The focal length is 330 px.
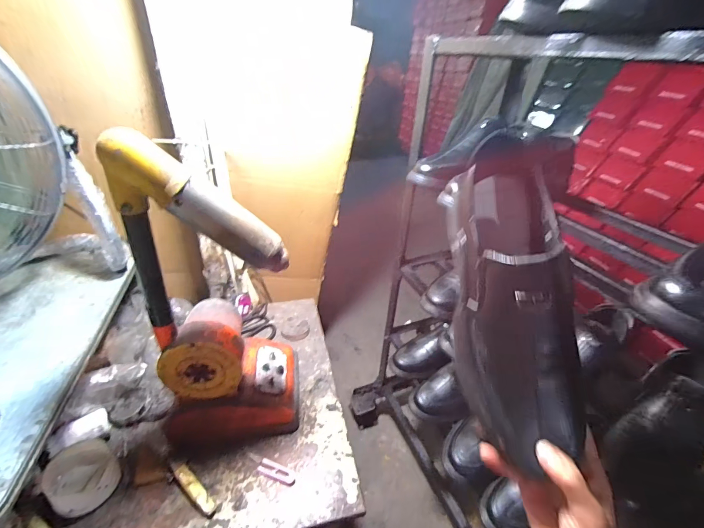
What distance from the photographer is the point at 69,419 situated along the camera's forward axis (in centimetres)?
59.7

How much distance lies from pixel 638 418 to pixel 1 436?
793 mm

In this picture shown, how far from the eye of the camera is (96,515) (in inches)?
20.05

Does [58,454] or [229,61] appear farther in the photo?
[229,61]

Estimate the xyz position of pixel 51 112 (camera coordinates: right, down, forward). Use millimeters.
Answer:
(-529, -266, 579)

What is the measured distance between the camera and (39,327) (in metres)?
0.59

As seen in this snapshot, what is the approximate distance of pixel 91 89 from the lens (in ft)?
2.12

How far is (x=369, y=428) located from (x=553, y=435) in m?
0.89

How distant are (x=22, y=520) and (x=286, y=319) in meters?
0.56

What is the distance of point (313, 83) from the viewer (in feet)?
2.51

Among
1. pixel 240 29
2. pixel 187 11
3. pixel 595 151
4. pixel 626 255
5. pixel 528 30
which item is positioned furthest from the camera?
pixel 595 151

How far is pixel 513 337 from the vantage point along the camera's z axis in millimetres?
274

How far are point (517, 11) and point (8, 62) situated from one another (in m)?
0.76

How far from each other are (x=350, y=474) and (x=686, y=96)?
1.79 meters

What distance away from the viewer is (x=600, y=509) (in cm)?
25.2

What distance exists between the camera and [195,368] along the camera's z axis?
1.778 ft

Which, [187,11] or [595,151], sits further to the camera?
[595,151]

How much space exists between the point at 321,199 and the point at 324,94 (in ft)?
0.83

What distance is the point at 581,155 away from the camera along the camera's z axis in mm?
1594

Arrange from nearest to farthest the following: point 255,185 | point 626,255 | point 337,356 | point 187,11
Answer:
point 626,255 < point 187,11 < point 255,185 < point 337,356

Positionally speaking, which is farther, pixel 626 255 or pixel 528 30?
pixel 626 255

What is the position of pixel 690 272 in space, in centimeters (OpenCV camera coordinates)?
(29.3, 0.8, 28.5)

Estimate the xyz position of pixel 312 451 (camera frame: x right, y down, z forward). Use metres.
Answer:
(-0.074, 0.348, 0.612)
